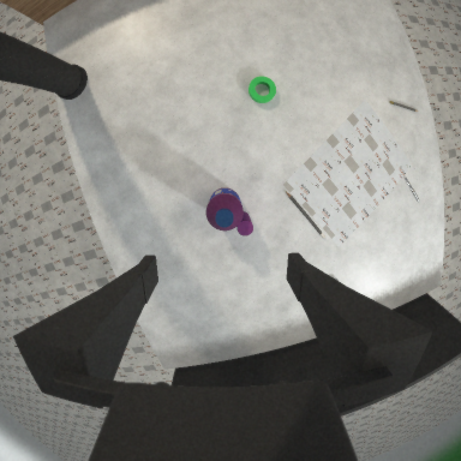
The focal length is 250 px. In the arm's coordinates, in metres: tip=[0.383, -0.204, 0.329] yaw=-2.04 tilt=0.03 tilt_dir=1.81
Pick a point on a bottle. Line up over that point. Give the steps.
Bottle: pixel (225, 209)
Where the gripper would land: (225, 200)
Gap right in the picture ~ 0.000 m
Gap up in the picture ~ -0.009 m
Picture right, in the arm's axes = (cos(yaw), sin(yaw)) = (cos(-2.04), sin(-2.04)) = (-0.452, -0.892)
Picture up, in the arm's axes = (-sin(yaw), cos(yaw)) = (0.892, -0.452)
Move = gap right * picture right + gap up * picture up = 0.000 * (-0.452, -0.892) + (-0.009) * (0.892, -0.452) = (-0.008, 0.004) m
Goal = tip + move = (0.383, -0.204) + (-0.008, 0.004) = (0.375, -0.200) m
Distance to move = sqrt((-0.008)**2 + 0.004**2) = 0.009 m
Lined up before moving (within 0.02 m)? 0.009 < 0.02, so yes
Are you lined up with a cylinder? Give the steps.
Cylinder: pixel (245, 226)
Where the gripper would land: (225, 200)
Gap right in the picture ~ 0.038 m
Gap up in the picture ~ -0.055 m
Picture right, in the arm's axes = (cos(yaw), sin(yaw)) = (cos(-2.04), sin(-2.04)) = (-0.452, -0.892)
Picture up, in the arm's axes = (-sin(yaw), cos(yaw)) = (0.892, -0.452)
Move = gap right * picture right + gap up * picture up = 0.038 * (-0.452, -0.892) + (-0.055) * (0.892, -0.452) = (-0.066, -0.009) m
Goal = tip + move = (0.383, -0.204) + (-0.066, -0.009) = (0.317, -0.213) m
Distance to move = sqrt((-0.066)**2 + (-0.009)**2) = 0.067 m
Lined up (within 0.02 m)? 0.067 >= 0.02, so no
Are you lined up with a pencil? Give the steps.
Pencil: pixel (305, 215)
Where the gripper would land: (225, 200)
Gap right in the picture ~ 0.180 m
Gap up in the picture ~ -0.051 m
Picture right, in the arm's axes = (cos(yaw), sin(yaw)) = (cos(-2.04), sin(-2.04)) = (-0.452, -0.892)
Picture up, in the arm's axes = (-sin(yaw), cos(yaw)) = (0.892, -0.452)
Move = gap right * picture right + gap up * picture up = 0.180 * (-0.452, -0.892) + (-0.051) * (0.892, -0.452) = (-0.127, -0.138) m
Goal = tip + move = (0.383, -0.204) + (-0.127, -0.138) = (0.256, -0.342) m
Distance to move = sqrt((-0.127)**2 + (-0.138)**2) = 0.188 m
Lined up (within 0.02 m)? 0.188 >= 0.02, so no
